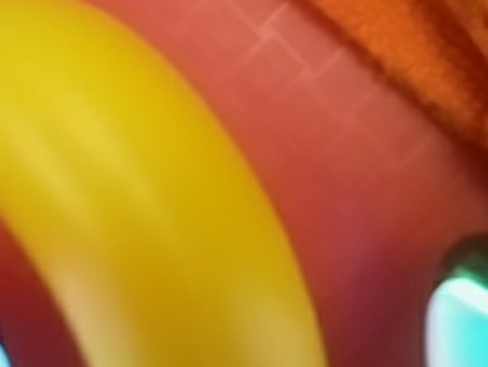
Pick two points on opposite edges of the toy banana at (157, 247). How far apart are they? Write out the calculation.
Physical size ≈ 2.4 cm
Opposite edges: (57, 302), (262, 190)
Apparent size = √((262 − 57)² + (302 − 190)²) = 234 px
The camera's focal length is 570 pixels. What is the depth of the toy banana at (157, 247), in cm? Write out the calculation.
Distance from the camera = focal length × physical size ÷ apparent size = 570 × 2.4 ÷ 234 = 5.8 cm
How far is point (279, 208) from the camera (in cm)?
7.6
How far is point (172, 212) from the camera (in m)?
0.055
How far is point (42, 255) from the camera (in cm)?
5.6
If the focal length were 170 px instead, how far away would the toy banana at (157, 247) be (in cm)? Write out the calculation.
Distance from the camera = focal length × physical size ÷ apparent size = 170 × 2.4 ÷ 234 = 1.7 cm
